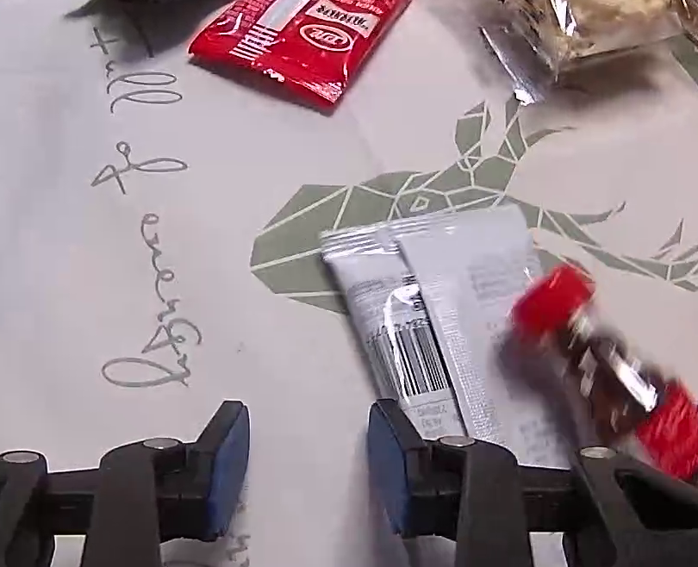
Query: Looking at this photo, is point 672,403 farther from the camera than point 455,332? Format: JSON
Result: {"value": false}
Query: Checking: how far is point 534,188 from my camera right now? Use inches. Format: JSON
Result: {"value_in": 8.2}
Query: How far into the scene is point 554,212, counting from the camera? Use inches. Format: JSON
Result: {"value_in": 8.1}
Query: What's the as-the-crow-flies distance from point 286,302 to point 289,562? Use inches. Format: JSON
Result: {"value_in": 2.9}
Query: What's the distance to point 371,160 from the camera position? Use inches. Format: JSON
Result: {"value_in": 8.3}
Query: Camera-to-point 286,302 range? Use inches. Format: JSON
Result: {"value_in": 7.3}
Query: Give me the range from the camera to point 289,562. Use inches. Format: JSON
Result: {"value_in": 6.0}
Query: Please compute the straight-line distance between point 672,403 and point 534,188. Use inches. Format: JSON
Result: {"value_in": 3.7}
